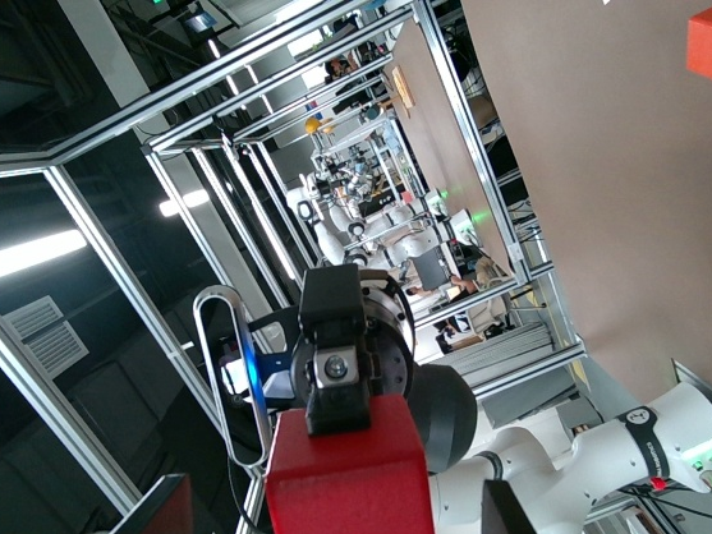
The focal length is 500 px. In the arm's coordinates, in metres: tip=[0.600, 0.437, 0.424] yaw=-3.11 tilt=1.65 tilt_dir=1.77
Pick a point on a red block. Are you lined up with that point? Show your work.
Red block: at (350, 511)
Where the gripper would land if lowered straight down: (372, 475)
Offset right in the image: about 0.005 m, ignoring height (the point only appears left of the landing spot because of the viewpoint)
Offset up in the image: about 0.006 m, ignoring height (the point only appears below the landing spot because of the viewpoint)
Image right, in the arm's axes = (cos(yaw), sin(yaw)) = (cos(-3.11), sin(-3.11)) = (-1.000, -0.032)
Image up, in the arm's axes = (-sin(yaw), cos(yaw)) = (0.032, -1.000)
Move = offset right * image right + offset up * image up = 0.005 * (-1.000, -0.032) + 0.006 * (0.032, -1.000) = (-0.005, -0.006) m
New position = tip + move = (0.600, 0.437) + (-0.005, -0.006) = (0.595, 0.431) m
Distance to move = sqrt((-0.005)^2 + (-0.006)^2) = 0.008 m
Lined up (within 0.02 m)? 0.008 < 0.02, so yes
